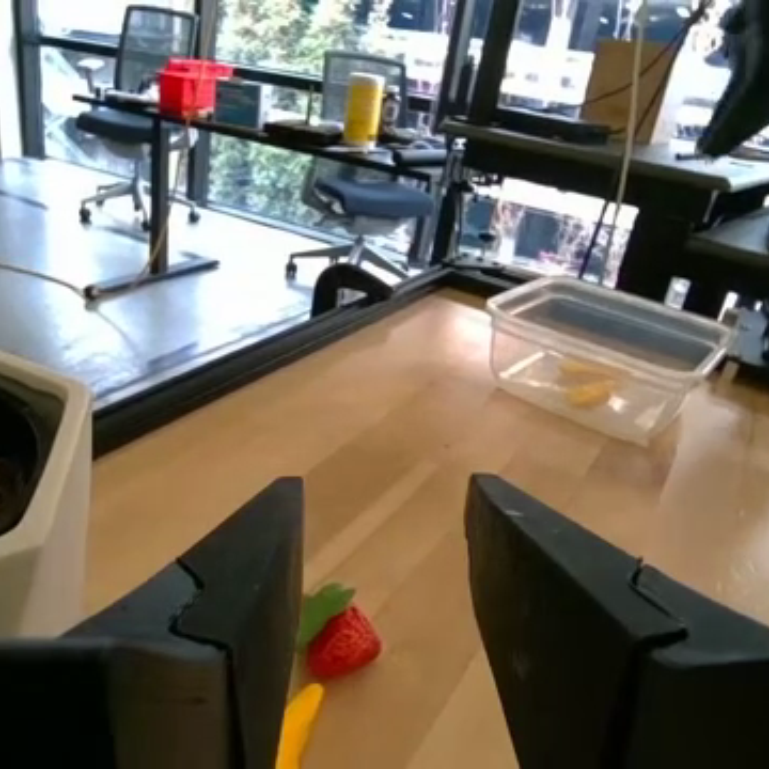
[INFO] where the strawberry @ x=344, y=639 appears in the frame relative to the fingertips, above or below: below
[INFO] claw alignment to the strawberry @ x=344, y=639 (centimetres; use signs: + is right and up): [-0.2, -14.3]
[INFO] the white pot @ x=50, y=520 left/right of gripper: left
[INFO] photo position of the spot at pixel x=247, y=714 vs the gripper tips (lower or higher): lower
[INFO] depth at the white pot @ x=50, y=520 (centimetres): 14.7
